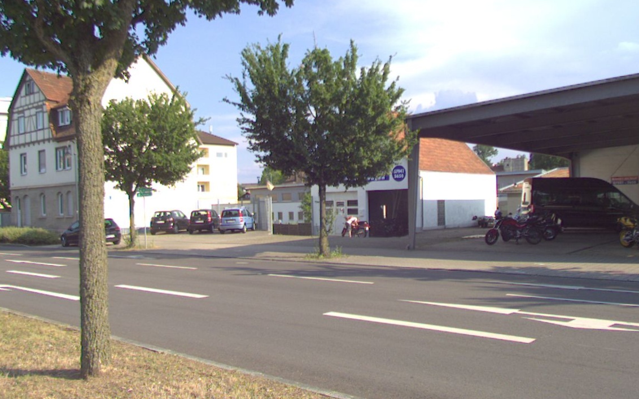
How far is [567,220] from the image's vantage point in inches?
1074

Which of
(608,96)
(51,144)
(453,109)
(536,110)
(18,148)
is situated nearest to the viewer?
(608,96)

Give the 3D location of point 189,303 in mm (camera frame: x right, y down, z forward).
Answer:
(-2262, 1766, 9674)

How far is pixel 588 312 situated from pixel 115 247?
25.7m

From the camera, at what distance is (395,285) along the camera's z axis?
1177cm

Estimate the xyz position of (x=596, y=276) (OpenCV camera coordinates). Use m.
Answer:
(6.29, 1.71, 12.99)

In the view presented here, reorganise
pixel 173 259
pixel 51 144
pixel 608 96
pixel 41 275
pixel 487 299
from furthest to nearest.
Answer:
1. pixel 51 144
2. pixel 173 259
3. pixel 608 96
4. pixel 41 275
5. pixel 487 299

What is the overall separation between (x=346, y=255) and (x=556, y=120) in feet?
31.0

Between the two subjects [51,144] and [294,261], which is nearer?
[294,261]

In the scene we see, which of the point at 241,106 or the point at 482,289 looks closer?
the point at 482,289

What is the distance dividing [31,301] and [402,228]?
29.5m

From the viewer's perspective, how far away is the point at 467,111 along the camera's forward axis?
63.9ft

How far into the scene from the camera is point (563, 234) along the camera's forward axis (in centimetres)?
2798

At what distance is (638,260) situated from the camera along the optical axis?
1559 cm

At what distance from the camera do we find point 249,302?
9.67 metres

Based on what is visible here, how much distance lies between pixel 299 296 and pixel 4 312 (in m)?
4.90

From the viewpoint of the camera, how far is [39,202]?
130 feet

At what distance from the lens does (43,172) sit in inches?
1541

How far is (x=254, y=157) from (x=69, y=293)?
10221mm

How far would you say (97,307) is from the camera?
9383 mm

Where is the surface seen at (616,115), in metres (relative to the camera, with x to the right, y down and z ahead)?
(10.48, -2.85, 20.24)

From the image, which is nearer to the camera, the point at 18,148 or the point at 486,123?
the point at 486,123

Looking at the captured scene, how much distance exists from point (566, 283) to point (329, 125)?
10.6 m
